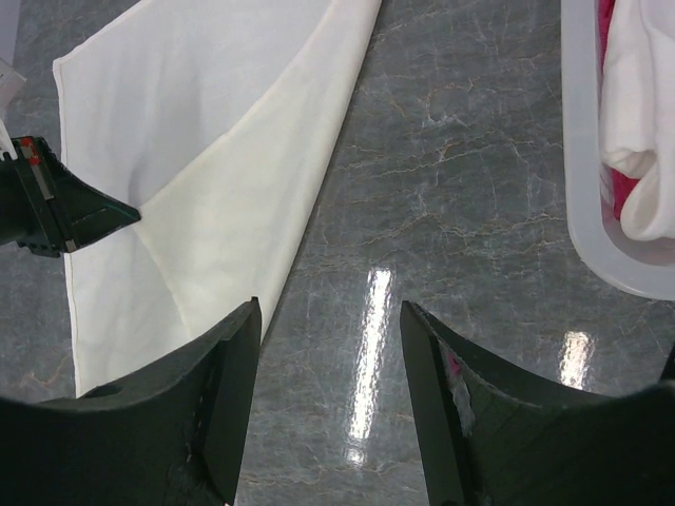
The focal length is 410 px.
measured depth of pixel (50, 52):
55.4 centimetres
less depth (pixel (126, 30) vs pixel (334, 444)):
Pixel (334, 444)
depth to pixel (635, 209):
19.4 centimetres
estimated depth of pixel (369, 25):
35.4 centimetres
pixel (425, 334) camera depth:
11.0 centimetres
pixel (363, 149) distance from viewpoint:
35.2 centimetres
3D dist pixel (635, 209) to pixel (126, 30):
55.1 centimetres
